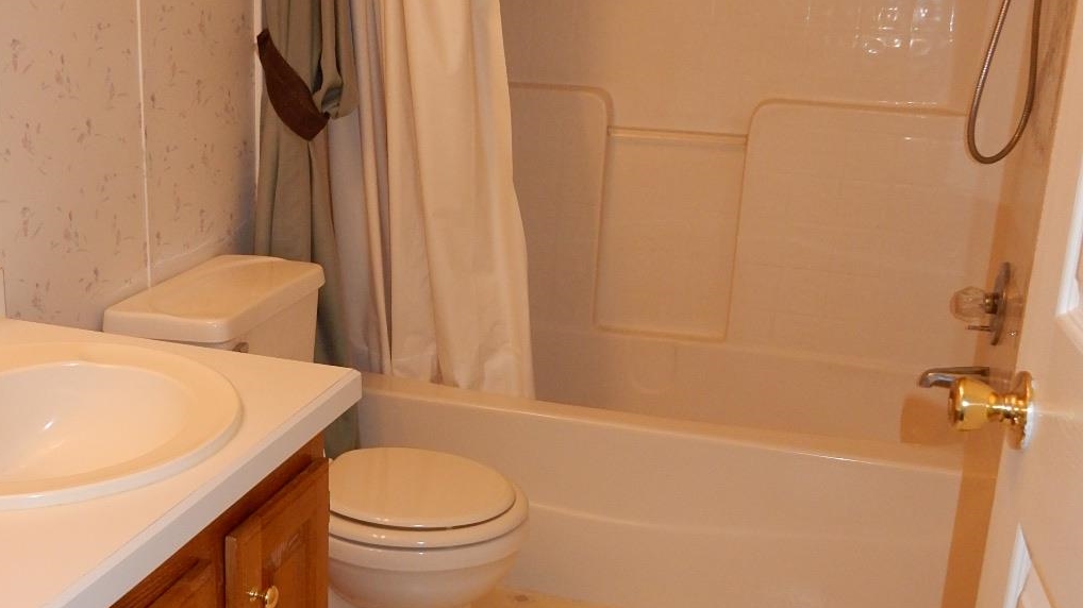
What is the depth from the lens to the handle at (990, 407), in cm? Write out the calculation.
Edges: (948, 411), (1033, 411)
Physical size across the line of sight ~ 7.8 cm
Size in the image = 1033 - 948 = 85 px
Focal length ~ 1230 px
Distance from the camera = focal length * physical size / size in the image = 1230 * 7.8 / 85 = 112.9 cm
